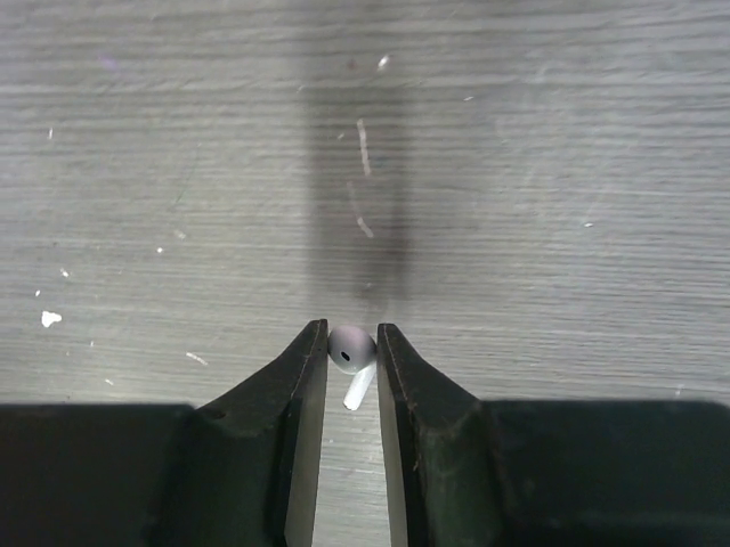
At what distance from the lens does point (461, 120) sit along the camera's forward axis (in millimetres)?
132

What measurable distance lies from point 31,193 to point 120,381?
8.8 centimetres

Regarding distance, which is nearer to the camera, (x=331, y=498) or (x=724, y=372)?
(x=724, y=372)

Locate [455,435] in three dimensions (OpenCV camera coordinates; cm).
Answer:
(0.9, 1.5, 4.2)

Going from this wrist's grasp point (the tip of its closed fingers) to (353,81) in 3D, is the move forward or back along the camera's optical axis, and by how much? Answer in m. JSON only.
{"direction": "back", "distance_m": 0.019}

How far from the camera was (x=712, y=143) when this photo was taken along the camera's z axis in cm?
12.6

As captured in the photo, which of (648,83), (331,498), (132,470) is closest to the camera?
(132,470)

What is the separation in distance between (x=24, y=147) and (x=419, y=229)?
13.8 cm

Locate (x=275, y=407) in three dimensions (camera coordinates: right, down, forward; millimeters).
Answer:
(-15, 22, 78)

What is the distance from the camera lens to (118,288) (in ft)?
0.579

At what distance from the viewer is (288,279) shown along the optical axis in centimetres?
16.5

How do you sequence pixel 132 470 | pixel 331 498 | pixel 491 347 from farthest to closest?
pixel 331 498 > pixel 491 347 > pixel 132 470

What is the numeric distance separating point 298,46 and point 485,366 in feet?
0.423

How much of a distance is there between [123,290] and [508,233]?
0.146 m

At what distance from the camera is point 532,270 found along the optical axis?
0.152 m

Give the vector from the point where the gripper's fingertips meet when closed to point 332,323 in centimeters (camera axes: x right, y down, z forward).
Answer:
(-0.8, -0.1, 2.3)

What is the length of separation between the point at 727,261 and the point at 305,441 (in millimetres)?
144

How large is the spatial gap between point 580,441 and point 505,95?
0.385ft

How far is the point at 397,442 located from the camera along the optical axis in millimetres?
82

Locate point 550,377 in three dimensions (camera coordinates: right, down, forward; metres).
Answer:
(0.074, 0.038, 0.172)

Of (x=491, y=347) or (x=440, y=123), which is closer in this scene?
(x=440, y=123)

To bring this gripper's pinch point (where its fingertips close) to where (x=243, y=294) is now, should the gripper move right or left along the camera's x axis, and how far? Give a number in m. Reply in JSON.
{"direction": "left", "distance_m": 0.042}

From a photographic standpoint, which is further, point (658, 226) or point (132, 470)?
point (658, 226)

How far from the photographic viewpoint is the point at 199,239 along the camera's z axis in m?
0.161

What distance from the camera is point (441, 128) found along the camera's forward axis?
13.3 centimetres

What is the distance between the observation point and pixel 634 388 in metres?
0.170

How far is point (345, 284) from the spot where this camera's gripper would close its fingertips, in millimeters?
21
